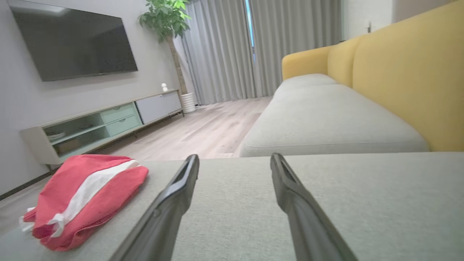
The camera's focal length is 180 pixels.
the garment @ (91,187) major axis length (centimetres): 24
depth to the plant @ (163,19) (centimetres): 279
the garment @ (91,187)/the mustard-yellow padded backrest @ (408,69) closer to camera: garment
